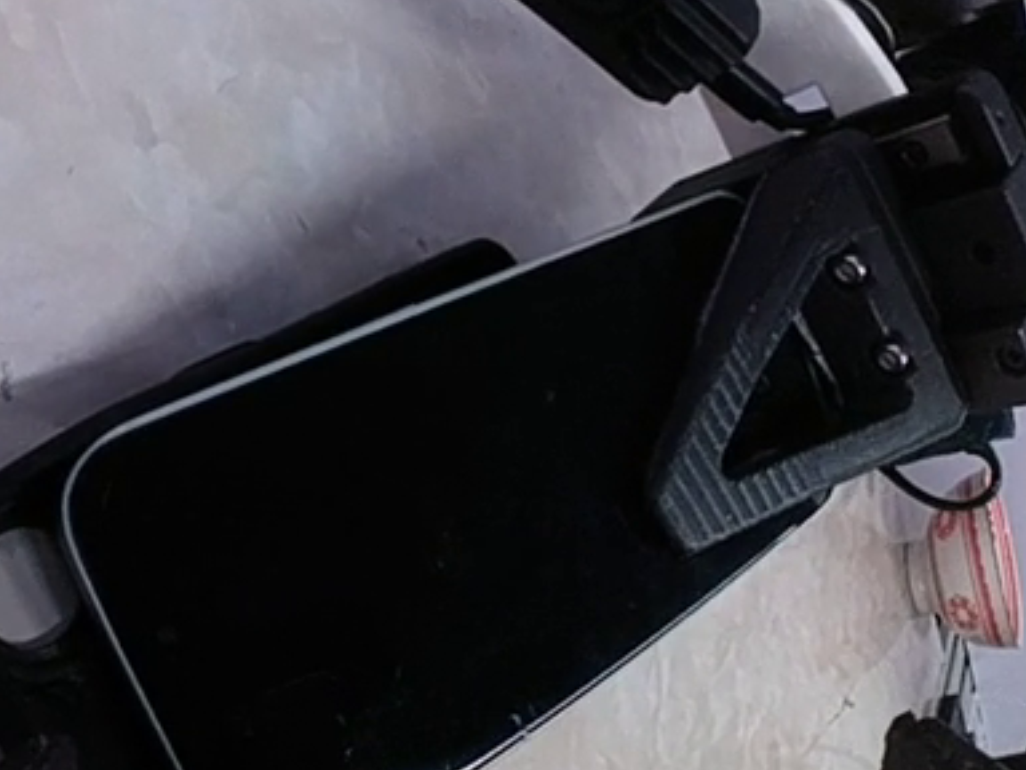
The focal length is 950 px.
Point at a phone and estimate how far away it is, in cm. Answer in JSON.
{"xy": [356, 562], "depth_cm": 13.0}
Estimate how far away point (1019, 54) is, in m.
0.222
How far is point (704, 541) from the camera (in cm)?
15.9
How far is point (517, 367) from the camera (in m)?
0.150
